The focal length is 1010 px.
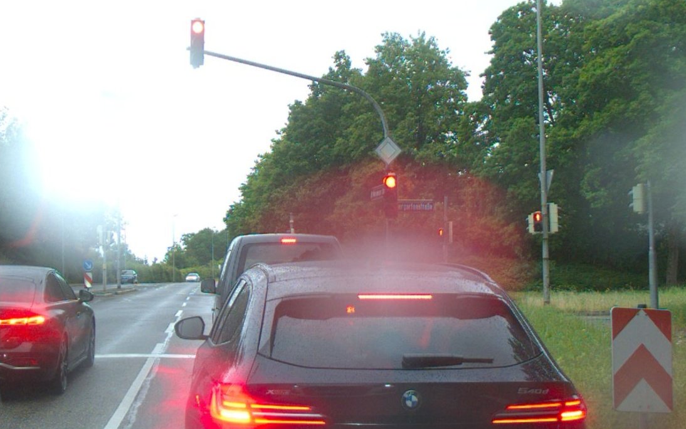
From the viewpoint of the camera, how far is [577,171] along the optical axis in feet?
166

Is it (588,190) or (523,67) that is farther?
(523,67)

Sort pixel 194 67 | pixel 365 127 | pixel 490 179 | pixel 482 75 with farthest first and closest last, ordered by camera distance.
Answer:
1. pixel 365 127
2. pixel 482 75
3. pixel 490 179
4. pixel 194 67

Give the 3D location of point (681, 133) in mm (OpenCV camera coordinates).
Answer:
(6504, -1463, 20252)

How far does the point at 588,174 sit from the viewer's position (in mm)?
45213

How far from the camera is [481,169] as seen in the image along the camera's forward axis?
50933 mm

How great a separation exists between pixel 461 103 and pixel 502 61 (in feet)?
32.2

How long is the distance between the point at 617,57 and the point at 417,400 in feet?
138

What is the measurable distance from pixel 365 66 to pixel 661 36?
2228 centimetres

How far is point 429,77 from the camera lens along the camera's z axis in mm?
60298

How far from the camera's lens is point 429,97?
60763 mm

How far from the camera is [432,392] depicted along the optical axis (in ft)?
13.8

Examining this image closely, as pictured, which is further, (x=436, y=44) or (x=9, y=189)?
(x=9, y=189)

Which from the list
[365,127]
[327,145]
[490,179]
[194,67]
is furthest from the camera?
[327,145]

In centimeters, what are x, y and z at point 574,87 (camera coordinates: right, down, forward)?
(1056, -552, 4782)

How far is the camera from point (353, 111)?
63717 mm

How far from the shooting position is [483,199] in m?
55.3

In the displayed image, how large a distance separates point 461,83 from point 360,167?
7737 mm

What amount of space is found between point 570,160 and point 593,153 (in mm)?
2595

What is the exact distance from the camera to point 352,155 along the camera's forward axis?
6118 centimetres

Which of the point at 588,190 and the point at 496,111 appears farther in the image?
the point at 496,111

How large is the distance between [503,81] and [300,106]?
59.3 feet

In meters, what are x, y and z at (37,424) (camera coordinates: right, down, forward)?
(-2.88, 1.90, 9.32)
